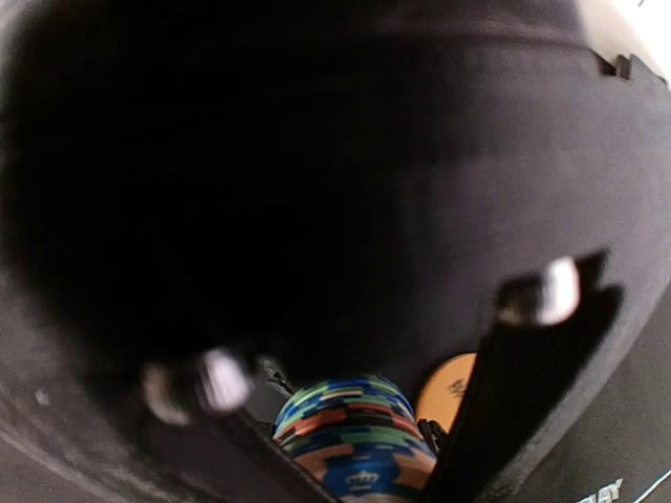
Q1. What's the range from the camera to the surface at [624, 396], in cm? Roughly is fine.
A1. Estimated at 13 cm.

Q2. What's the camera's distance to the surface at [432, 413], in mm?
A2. Maybe 120 mm.

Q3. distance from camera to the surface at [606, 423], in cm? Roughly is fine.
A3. 13 cm, roughly.

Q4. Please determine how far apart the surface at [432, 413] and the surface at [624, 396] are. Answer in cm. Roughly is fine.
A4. Somewhere around 11 cm.

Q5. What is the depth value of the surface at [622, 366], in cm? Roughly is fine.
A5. Around 14 cm.

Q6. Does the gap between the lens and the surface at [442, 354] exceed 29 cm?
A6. no

